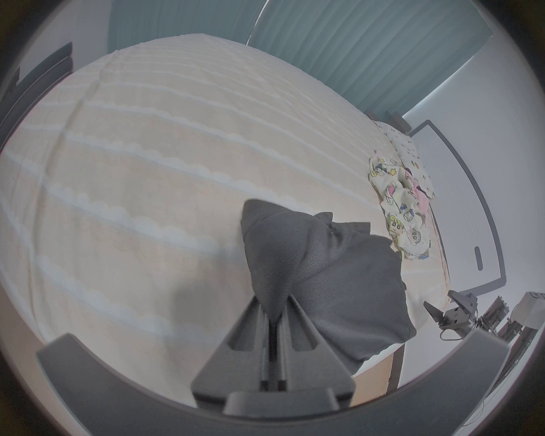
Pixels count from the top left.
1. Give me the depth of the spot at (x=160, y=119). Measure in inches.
around 5.9 in
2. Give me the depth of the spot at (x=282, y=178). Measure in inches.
around 7.9 in
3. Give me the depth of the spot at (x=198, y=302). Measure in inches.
around 4.1 in
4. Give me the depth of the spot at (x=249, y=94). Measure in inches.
around 10.4 in
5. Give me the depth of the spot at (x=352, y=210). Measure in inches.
around 9.8 in
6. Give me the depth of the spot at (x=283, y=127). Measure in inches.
around 10.1 in
